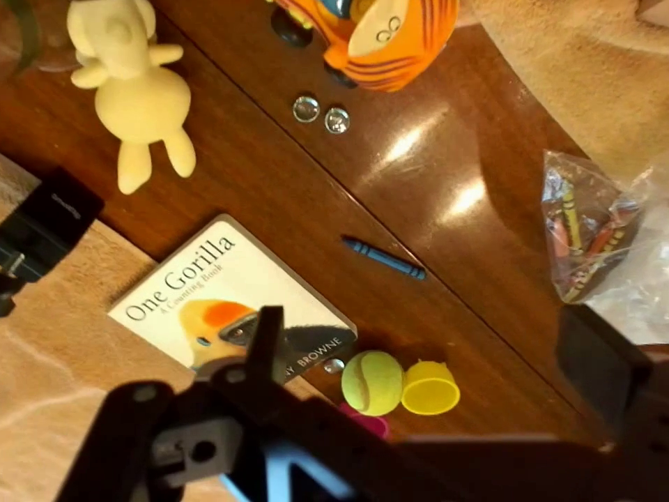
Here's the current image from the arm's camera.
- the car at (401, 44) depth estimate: 29.4 cm
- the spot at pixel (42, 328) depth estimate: 50.1 cm
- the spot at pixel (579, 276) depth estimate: 44.4 cm
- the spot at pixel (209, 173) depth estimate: 40.8 cm
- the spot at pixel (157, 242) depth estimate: 44.8 cm
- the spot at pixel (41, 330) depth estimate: 50.3 cm
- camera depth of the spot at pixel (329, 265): 45.8 cm
